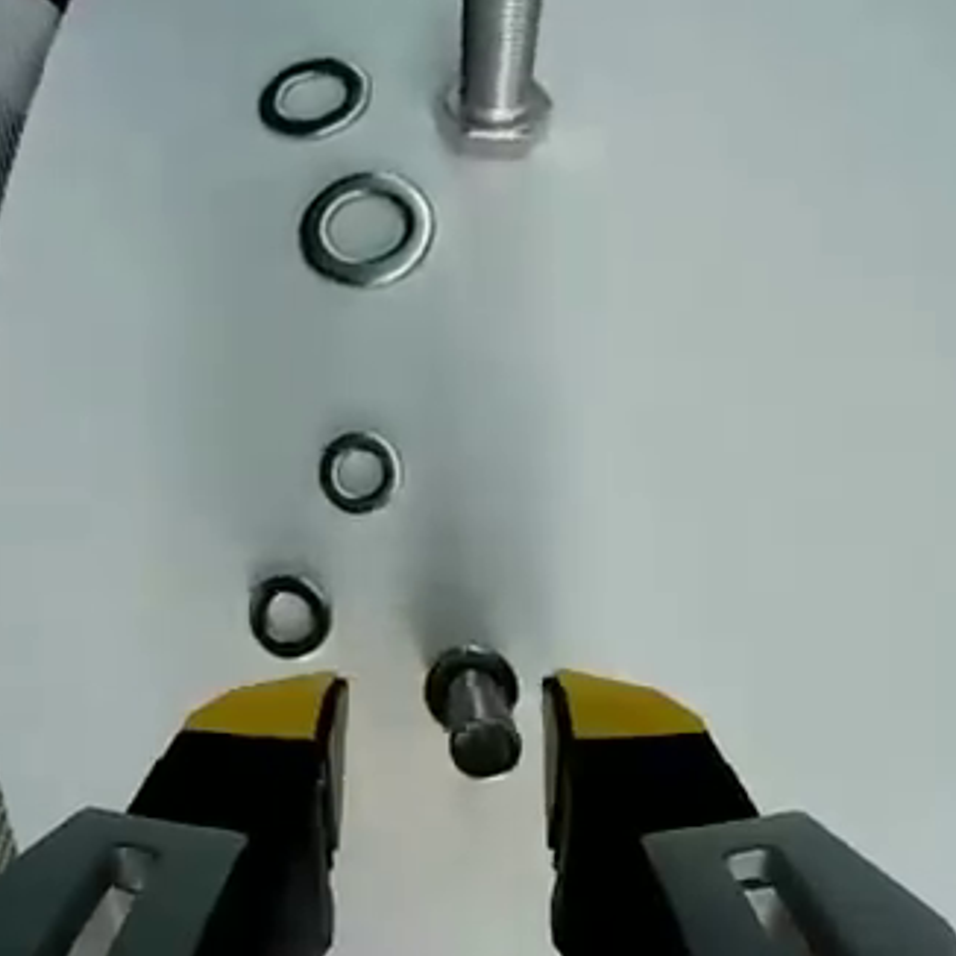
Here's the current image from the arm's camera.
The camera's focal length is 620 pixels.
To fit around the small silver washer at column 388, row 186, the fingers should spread 4 centimetres.
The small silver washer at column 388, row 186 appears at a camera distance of 17 centimetres.
